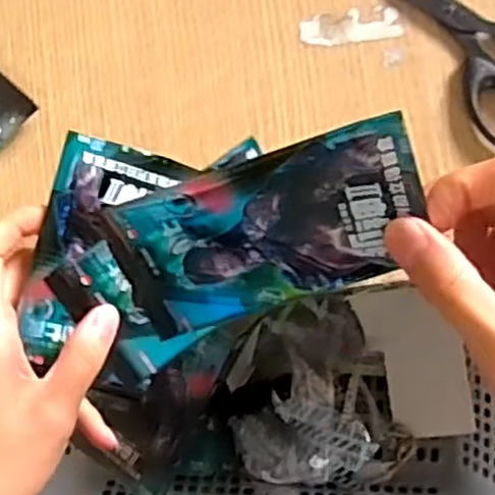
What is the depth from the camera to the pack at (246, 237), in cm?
27.9
